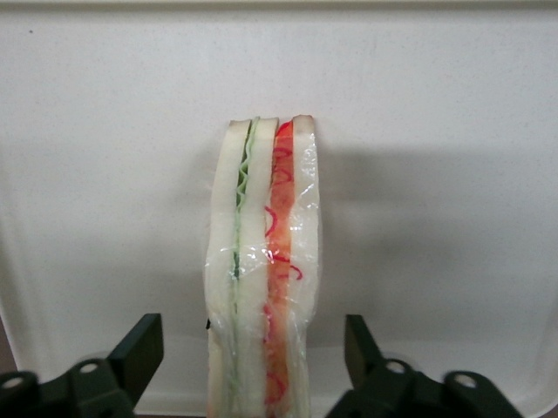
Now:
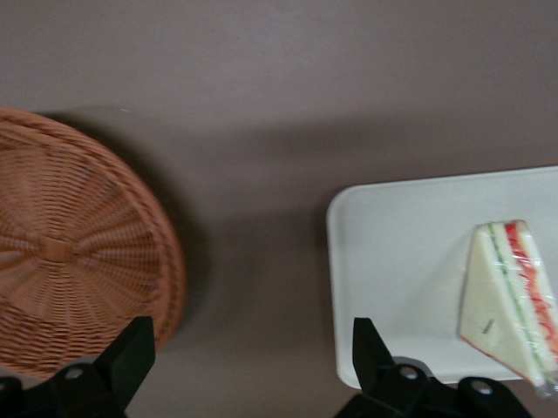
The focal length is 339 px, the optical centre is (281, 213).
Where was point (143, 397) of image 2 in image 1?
out of view
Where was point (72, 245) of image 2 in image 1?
out of view
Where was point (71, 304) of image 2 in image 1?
out of view
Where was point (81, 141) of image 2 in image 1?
out of view
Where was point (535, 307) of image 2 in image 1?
[270, 275]
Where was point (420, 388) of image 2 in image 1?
on the gripper
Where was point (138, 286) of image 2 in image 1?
out of view
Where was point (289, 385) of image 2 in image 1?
out of view
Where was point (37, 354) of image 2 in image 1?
out of view
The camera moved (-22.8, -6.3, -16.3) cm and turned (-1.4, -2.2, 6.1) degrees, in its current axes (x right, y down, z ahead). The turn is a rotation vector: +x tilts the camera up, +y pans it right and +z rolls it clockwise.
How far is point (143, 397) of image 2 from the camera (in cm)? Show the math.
Same point in image 1: out of view, so can't triangulate
Estimated depth: about 45.3 cm
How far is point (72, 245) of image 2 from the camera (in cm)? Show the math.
Same point in image 1: out of view, so can't triangulate
Estimated depth: about 35.7 cm
